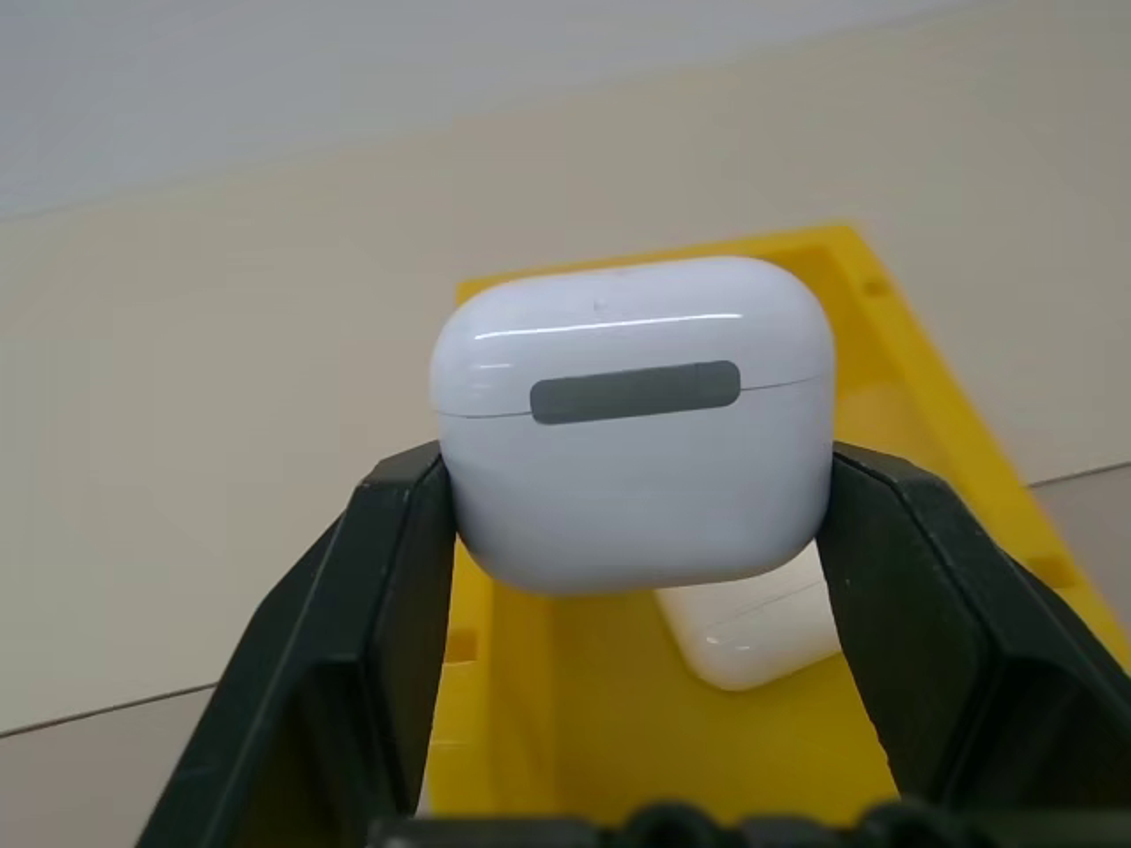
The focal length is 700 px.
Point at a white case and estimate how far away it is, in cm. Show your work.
Location: (638, 414)
Endpoints: (442, 449), (830, 406)
Size in pixels = sqrt((830 - 442)**2 + (449 - 406)**2) = 390 px
Physical size ~ 4.7 cm
Depth = focal length * physical size / size in pixels = 700 * 4.7 / 390 = 8.4 cm
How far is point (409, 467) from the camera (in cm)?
8.7
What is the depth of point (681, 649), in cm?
17.3
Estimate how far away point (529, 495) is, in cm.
8.5
